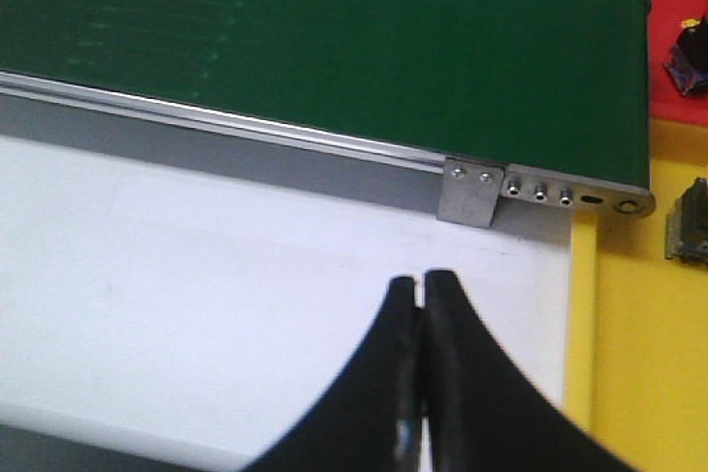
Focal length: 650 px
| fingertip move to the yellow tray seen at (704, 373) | right: 0.151 m, then down: 0.169 m, then forward: 0.193 m |
